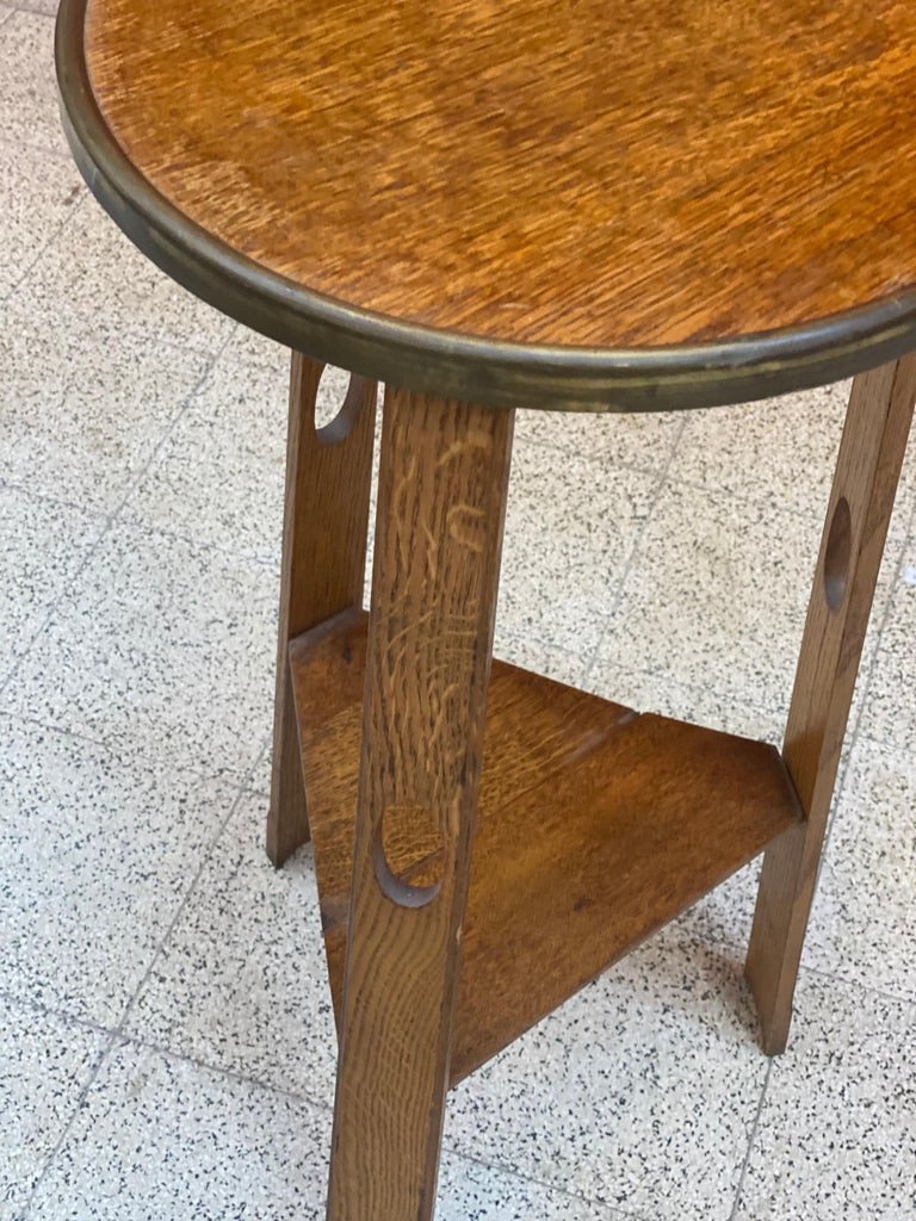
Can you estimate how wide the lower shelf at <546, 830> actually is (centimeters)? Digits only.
30
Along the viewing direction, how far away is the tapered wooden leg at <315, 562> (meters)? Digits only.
1.84
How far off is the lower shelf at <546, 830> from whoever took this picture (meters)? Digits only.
1.79
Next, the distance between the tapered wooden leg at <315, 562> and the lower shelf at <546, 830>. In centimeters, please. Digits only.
24
